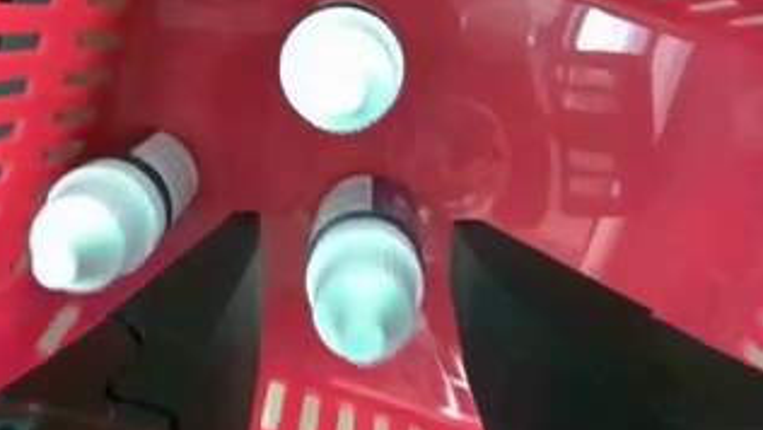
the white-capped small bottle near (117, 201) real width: 17 mm
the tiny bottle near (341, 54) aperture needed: 18 mm
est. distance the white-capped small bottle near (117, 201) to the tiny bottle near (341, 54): 40 mm
